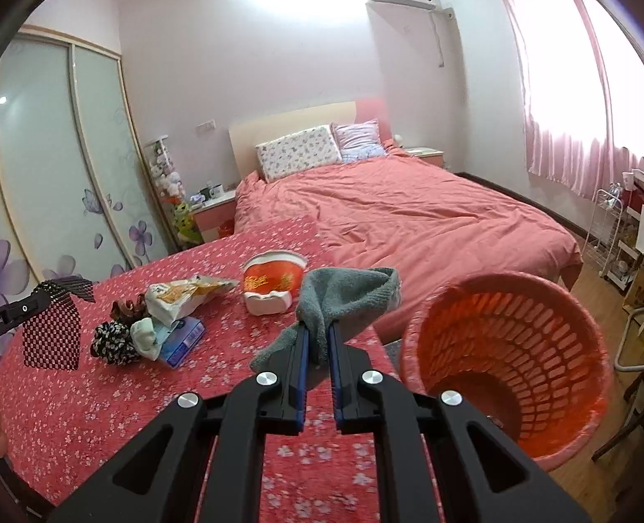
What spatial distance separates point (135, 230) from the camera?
155.6 centimetres

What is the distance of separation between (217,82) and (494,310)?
240.7 centimetres

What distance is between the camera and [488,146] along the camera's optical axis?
212.7cm

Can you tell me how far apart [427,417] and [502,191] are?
294.1 cm

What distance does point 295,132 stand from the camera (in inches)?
78.36

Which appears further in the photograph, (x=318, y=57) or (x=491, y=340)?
(x=318, y=57)

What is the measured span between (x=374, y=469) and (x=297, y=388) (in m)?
0.138

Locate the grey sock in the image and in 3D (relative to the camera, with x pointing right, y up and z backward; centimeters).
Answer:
[345,296], at (1.1, -1.7, -12.2)

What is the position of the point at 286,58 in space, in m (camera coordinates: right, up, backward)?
(-0.305, 1.786, -1.711)

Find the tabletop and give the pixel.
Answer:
(113, 402)

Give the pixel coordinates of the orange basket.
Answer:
[569, 410]

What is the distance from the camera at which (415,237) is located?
86.5 centimetres

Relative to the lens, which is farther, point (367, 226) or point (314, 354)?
point (367, 226)

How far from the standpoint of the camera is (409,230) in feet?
3.013

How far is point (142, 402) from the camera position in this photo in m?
0.205

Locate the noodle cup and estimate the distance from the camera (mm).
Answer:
(275, 281), 308 mm

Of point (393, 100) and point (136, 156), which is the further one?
point (393, 100)

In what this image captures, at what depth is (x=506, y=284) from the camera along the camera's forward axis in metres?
0.288

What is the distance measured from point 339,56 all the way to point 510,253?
221.1 cm

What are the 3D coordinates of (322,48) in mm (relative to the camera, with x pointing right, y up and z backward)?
(4, 1929, -1721)

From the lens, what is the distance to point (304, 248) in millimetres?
430
